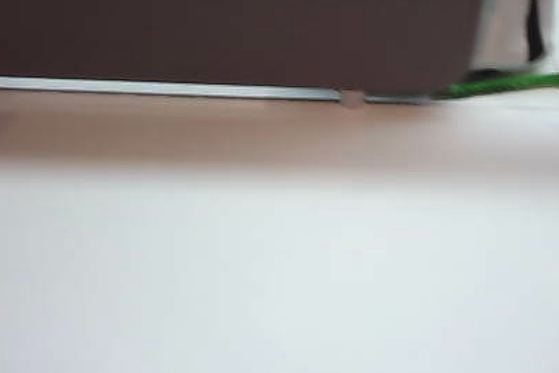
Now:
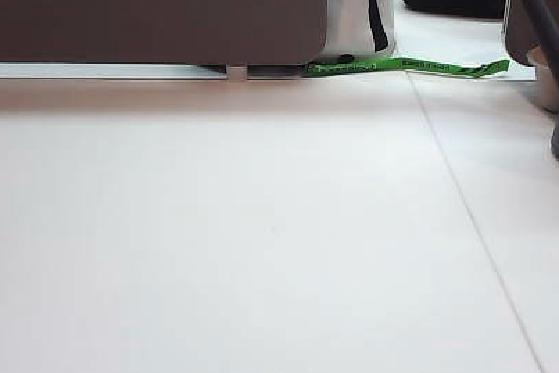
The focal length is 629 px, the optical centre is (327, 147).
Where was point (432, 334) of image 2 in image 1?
out of view
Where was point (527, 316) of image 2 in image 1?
out of view
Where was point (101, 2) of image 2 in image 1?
[193, 19]
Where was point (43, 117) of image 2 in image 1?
[132, 177]
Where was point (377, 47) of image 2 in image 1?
[530, 57]
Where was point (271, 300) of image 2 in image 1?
out of view
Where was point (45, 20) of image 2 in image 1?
[125, 37]
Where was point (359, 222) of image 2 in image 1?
out of view
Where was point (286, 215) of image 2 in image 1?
out of view
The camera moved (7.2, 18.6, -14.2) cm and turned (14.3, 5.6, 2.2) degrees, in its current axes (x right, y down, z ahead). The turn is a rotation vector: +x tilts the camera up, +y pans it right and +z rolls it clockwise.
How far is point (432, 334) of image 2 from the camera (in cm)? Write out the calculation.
Same point in image 1: out of view, so can't triangulate
Estimated depth ≈ 35.2 cm
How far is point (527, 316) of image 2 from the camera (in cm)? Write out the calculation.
Same point in image 1: out of view, so can't triangulate
Estimated depth ≈ 36.9 cm
